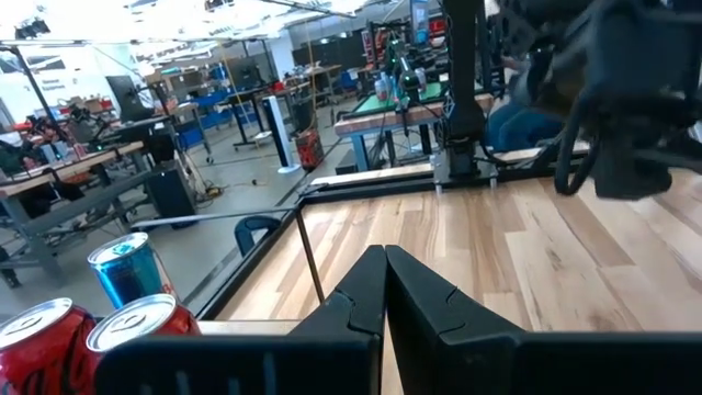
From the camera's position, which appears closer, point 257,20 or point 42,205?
point 42,205

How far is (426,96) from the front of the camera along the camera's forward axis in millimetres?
1905

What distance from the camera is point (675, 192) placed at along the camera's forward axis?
0.538 metres

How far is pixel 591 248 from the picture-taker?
0.464 m

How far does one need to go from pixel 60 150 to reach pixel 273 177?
1.992 metres

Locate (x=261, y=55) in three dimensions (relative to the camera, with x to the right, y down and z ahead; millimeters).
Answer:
(-1298, -2055, 5004)

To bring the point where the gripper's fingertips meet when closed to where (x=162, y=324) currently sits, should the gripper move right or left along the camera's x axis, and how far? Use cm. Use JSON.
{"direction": "left", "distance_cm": 13.2}

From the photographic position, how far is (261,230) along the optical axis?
2.441 feet

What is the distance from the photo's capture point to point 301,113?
4.718 meters

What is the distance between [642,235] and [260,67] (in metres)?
5.236

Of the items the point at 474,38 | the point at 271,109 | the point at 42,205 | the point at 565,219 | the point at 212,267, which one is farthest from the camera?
the point at 271,109

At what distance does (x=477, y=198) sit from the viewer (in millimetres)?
679

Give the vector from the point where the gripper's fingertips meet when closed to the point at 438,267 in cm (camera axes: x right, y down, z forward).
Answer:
(11.1, 7.5, 39.7)

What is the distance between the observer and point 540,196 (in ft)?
2.053

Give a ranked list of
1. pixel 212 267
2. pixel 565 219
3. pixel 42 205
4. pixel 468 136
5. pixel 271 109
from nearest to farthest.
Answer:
pixel 565 219, pixel 468 136, pixel 212 267, pixel 42 205, pixel 271 109

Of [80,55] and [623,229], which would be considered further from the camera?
[80,55]

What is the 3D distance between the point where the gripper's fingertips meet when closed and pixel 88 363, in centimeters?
28.1

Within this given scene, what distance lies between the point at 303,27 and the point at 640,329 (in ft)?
17.494

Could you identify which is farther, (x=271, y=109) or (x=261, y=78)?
(x=261, y=78)

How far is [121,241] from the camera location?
348mm

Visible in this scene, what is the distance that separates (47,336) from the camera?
249 millimetres

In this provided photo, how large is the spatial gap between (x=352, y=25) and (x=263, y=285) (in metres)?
5.057

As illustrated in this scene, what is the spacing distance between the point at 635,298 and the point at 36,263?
393.3cm

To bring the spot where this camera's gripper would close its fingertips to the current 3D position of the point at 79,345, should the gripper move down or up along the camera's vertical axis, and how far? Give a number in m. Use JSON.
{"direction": "down", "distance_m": 0.088}

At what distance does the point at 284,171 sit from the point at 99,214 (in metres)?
1.996

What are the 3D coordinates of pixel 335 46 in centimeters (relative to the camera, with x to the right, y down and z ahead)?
(-25.4, -213.5, 490.8)

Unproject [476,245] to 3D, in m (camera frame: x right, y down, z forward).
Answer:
(0.185, 0.067, 0.535)
